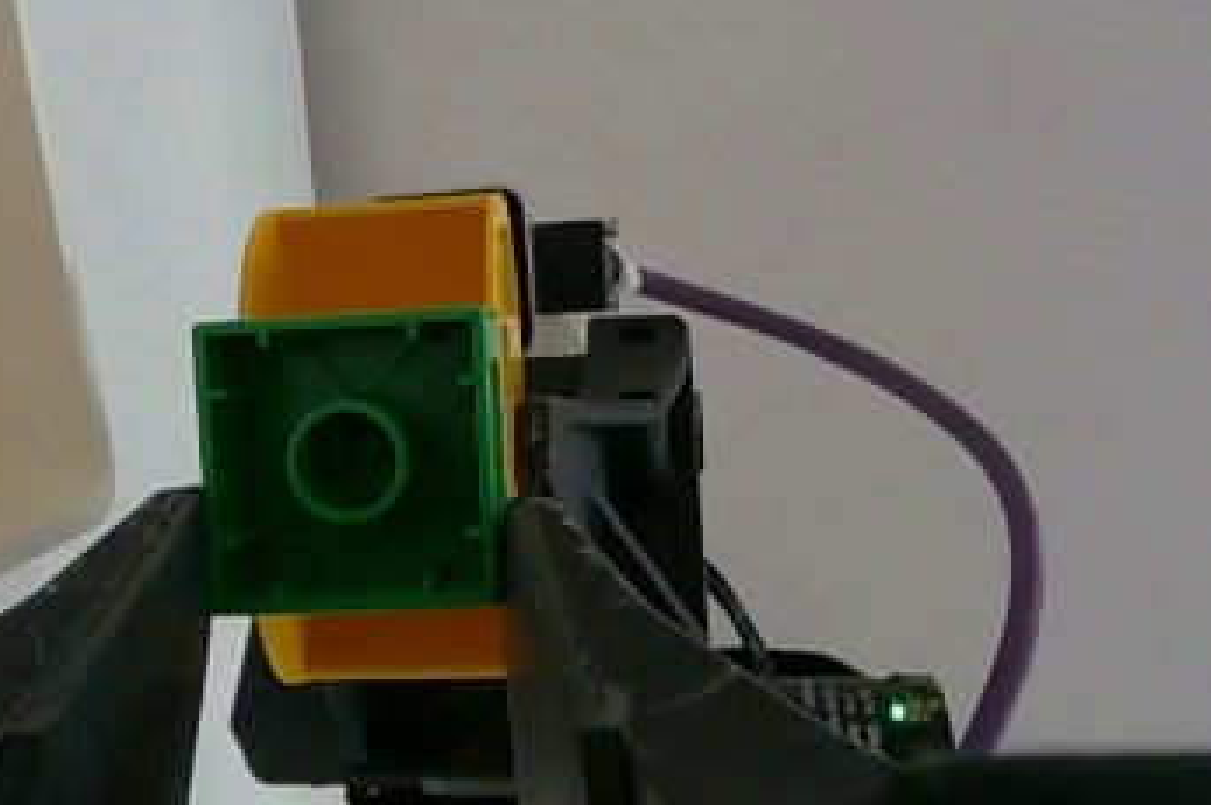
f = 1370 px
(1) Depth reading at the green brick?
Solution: 15.4 cm
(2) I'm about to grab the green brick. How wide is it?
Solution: 3.2 cm
